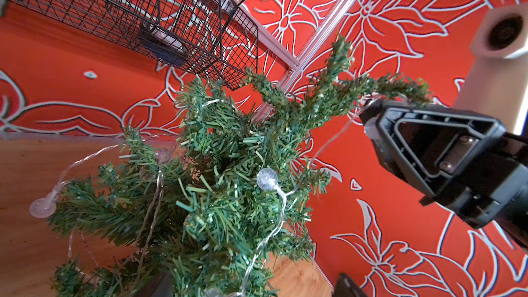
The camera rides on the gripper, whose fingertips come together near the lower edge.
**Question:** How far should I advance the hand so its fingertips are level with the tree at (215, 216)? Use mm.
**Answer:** 46 mm.

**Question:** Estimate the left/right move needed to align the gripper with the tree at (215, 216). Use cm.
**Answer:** I'd say 2.6 cm left.

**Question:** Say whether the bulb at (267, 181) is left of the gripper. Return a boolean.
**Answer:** false

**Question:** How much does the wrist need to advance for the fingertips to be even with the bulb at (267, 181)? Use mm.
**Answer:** Estimated 76 mm.

